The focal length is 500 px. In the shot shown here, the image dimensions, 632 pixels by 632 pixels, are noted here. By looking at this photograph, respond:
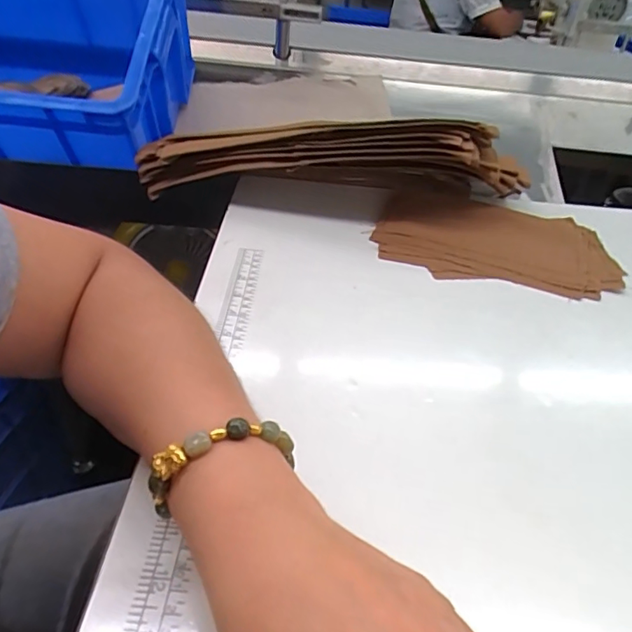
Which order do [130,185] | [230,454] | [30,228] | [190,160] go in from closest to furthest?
1. [230,454]
2. [30,228]
3. [190,160]
4. [130,185]

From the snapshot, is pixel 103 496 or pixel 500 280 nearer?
pixel 103 496

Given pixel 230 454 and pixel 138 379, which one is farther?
pixel 138 379

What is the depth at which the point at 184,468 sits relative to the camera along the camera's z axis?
0.21 metres

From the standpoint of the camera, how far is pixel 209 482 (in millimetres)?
206

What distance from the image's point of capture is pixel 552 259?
0.48 m

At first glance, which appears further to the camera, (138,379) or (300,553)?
(138,379)

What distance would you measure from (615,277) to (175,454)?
0.45m

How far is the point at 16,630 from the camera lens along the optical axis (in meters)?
0.34

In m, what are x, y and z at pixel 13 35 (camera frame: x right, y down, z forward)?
(-0.471, -0.436, 0.774)

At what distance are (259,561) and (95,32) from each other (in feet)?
2.81

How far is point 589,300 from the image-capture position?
1.513ft

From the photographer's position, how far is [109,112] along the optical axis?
0.54 meters

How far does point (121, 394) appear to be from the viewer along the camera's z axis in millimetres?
253

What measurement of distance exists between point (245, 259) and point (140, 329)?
0.669ft

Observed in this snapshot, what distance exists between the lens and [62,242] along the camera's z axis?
301 millimetres

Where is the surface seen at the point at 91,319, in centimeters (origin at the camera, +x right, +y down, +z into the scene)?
(-12.6, 0.2, 28.0)

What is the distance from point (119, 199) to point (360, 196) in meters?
0.30

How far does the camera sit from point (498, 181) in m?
0.54

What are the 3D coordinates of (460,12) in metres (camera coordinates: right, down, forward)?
(0.546, -1.148, 1.879)

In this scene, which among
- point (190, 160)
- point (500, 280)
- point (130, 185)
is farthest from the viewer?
point (130, 185)

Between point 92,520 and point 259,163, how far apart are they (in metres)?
0.36

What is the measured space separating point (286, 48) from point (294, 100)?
126mm
